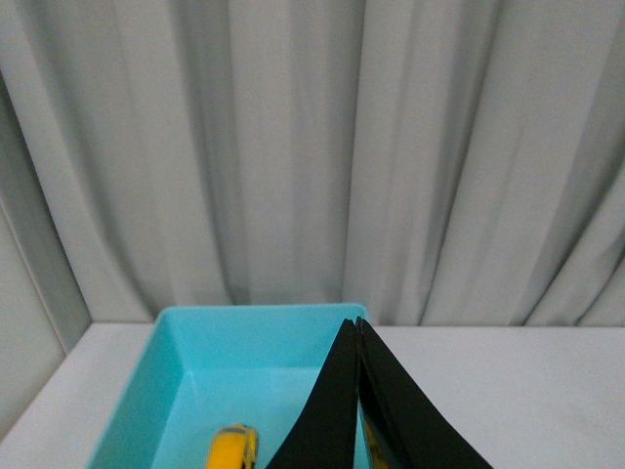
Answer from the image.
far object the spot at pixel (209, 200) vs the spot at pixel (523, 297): The spot at pixel (523, 297)
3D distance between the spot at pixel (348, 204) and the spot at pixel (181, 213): 0.203 meters
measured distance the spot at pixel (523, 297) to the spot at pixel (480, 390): 0.153 meters
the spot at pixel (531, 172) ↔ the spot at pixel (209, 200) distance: 0.371 meters
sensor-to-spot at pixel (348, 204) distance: 0.479 meters
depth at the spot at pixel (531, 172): 0.431 meters
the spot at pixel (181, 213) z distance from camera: 0.470 meters
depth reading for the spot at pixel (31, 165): 0.455 meters
